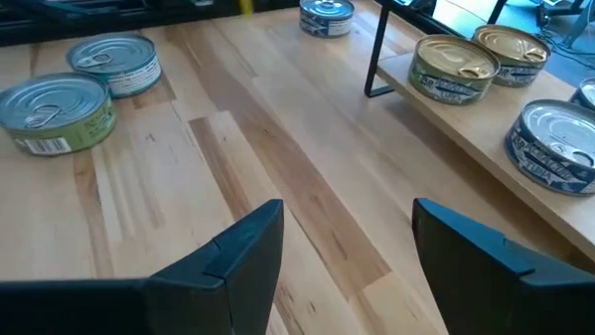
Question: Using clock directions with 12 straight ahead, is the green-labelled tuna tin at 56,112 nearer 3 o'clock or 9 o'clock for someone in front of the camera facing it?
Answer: 3 o'clock

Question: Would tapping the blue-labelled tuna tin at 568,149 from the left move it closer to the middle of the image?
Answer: no

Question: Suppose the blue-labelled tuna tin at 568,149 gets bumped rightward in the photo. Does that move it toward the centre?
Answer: no

